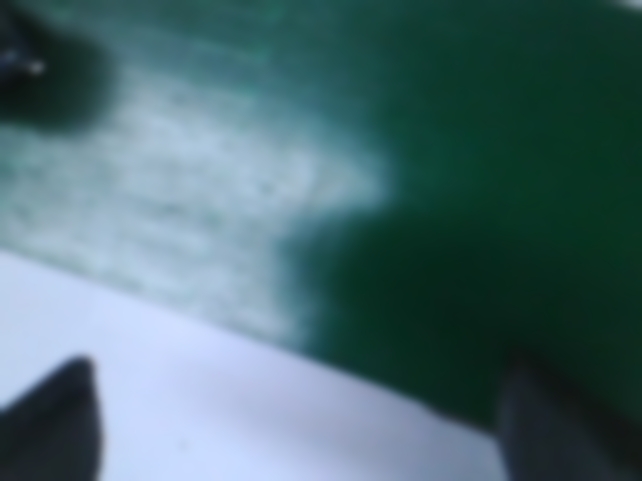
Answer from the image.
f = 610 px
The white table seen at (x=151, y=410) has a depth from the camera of 0.29 m.
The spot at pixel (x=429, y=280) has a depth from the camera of 0.21 m.
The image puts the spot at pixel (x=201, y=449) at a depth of 0.29 m.
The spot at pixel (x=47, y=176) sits 0.21 m from the camera.
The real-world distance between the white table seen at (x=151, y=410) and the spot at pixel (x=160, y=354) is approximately 0.03 m.
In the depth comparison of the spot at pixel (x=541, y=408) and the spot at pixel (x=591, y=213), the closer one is the spot at pixel (x=541, y=408).
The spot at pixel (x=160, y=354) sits 0.29 m from the camera.
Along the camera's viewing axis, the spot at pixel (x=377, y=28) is 0.21 m out.
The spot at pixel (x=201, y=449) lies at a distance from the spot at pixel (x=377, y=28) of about 0.20 m.
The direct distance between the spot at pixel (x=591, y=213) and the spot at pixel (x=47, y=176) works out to 0.19 m.
